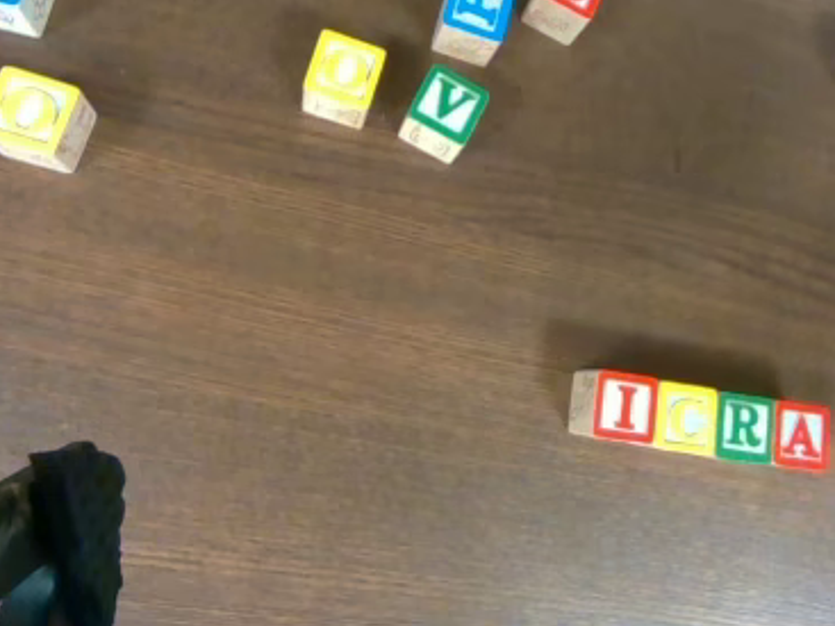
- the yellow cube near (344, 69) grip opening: 3cm
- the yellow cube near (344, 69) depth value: 33cm
